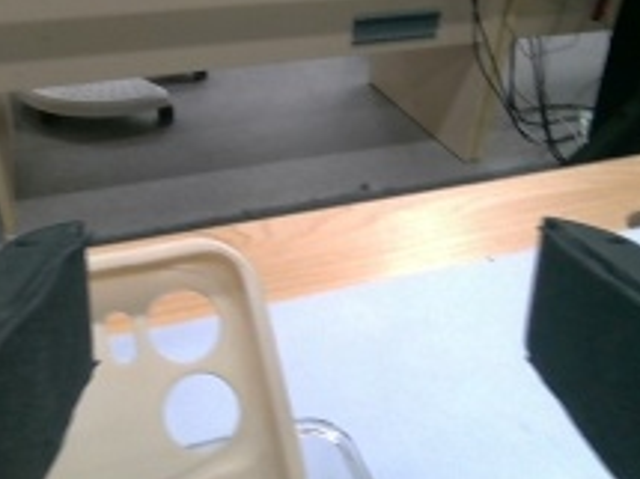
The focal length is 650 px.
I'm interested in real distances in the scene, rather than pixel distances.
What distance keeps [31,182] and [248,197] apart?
55.3cm

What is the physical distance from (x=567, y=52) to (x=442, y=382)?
161.8 centimetres

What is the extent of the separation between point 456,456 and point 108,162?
1557 millimetres

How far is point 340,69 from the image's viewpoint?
7.354 feet

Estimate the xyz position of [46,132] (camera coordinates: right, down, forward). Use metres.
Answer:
(-0.784, -0.307, 1.764)

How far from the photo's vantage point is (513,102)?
1.72 meters

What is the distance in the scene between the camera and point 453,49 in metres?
1.71

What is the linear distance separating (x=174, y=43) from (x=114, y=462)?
125.4 cm

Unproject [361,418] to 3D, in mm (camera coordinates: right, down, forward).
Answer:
(15, 70, 258)

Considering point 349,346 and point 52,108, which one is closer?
point 349,346

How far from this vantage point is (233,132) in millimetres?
1822

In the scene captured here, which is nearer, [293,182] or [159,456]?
[159,456]

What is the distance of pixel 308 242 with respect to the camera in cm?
38.6

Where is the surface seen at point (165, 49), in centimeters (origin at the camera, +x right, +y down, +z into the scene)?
(-31.9, -39.1, 128.9)

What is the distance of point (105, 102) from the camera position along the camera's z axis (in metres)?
1.71

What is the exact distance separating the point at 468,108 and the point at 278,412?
1666 mm

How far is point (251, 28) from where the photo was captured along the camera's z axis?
4.378 feet

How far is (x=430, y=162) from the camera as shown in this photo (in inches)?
68.84

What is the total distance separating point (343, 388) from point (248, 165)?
145.1 cm

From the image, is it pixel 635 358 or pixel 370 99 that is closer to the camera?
pixel 635 358

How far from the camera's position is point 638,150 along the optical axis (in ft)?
4.81

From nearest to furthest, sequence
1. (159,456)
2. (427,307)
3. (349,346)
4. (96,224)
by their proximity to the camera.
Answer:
(159,456), (349,346), (427,307), (96,224)

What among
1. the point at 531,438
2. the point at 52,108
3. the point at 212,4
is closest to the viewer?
the point at 531,438
